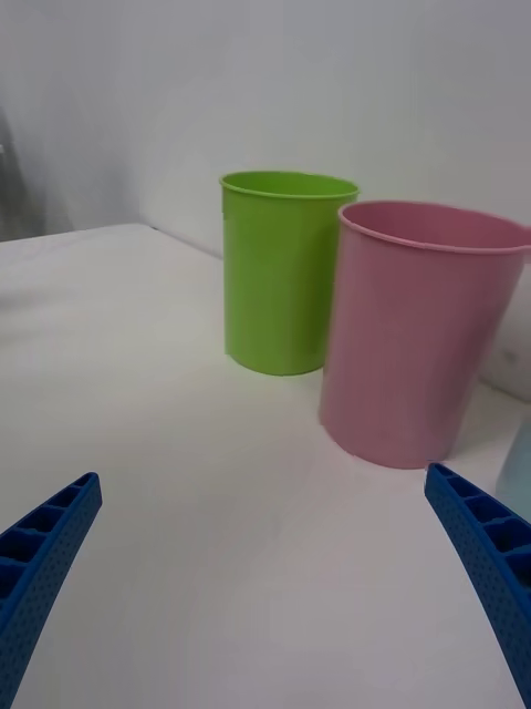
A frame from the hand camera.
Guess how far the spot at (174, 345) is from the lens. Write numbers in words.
sixty-one centimetres
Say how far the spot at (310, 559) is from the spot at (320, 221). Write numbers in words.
thirty-two centimetres
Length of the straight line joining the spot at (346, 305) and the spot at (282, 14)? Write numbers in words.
fifty-two centimetres
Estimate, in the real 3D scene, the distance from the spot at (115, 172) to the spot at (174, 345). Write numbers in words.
seventy-nine centimetres
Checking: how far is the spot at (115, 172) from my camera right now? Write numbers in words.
one hundred seventeen centimetres
